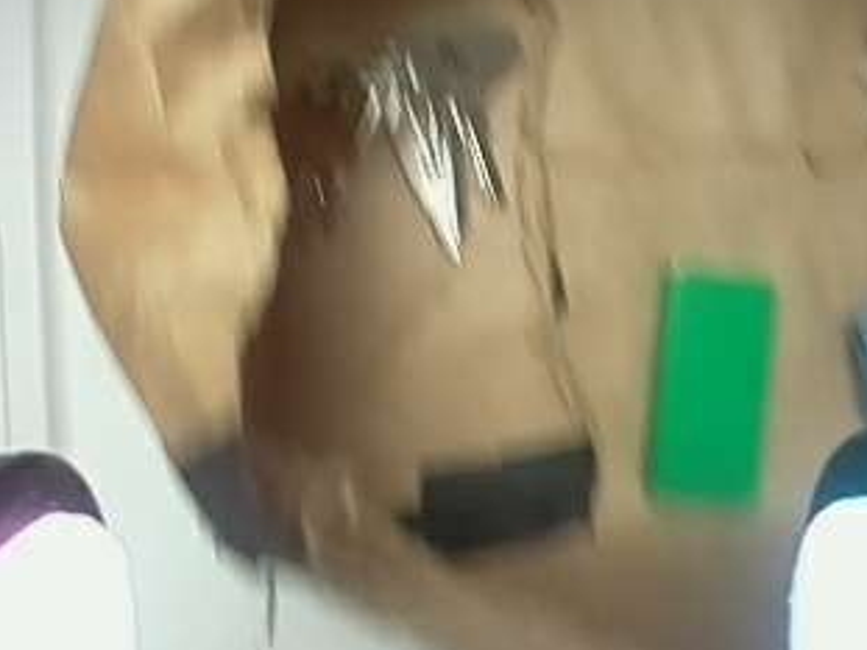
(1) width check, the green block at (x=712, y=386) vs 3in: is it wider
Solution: nope
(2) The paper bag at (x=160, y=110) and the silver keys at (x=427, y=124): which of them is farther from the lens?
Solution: Between the silver keys at (x=427, y=124) and the paper bag at (x=160, y=110), the one that lies farther from the camera is the silver keys.
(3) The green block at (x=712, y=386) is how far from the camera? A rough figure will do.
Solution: The green block at (x=712, y=386) has a depth from the camera of 10in.
